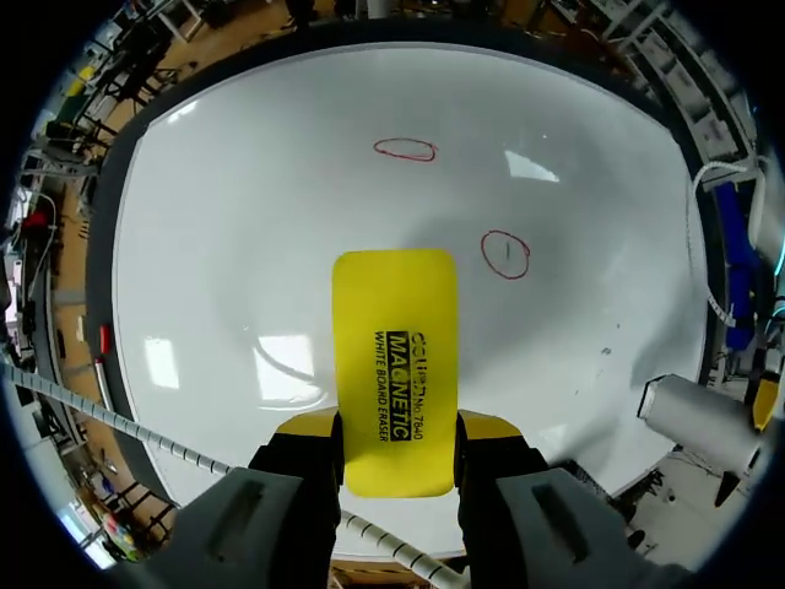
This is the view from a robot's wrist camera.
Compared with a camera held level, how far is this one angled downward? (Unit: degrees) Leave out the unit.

89

